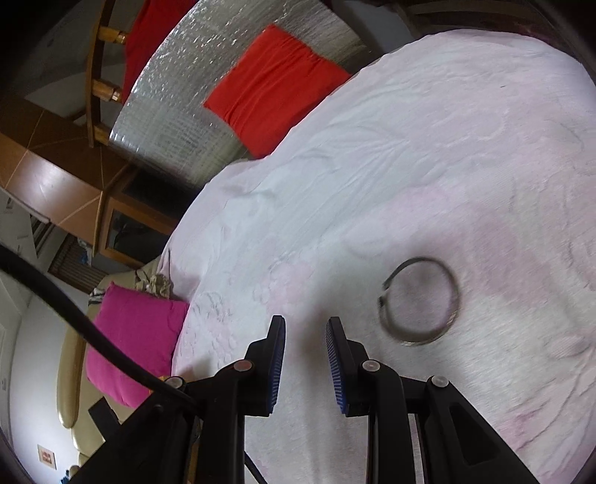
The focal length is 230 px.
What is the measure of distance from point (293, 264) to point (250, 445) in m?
0.222

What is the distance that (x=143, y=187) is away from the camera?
0.802 m

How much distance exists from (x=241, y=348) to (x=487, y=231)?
30.4 cm

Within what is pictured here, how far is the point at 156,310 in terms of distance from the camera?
0.542 meters

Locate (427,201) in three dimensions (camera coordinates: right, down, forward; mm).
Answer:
(101, -49, 159)

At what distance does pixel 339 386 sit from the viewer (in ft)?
0.254

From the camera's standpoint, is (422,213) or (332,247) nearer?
(422,213)

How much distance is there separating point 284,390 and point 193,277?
518mm

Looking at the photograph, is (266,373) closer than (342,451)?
Yes

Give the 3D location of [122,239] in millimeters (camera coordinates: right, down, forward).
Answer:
(-855, -112, 846)

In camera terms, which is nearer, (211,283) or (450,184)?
(450,184)

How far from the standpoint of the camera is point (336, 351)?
94mm

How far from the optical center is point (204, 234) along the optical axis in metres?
0.557

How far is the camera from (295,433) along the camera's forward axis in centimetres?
17.1

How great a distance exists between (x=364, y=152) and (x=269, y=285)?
19.9 centimetres

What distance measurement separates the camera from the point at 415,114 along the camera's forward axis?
0.205m

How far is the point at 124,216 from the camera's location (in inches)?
29.64

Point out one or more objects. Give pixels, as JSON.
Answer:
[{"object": "bangle", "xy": [418, 299]}]
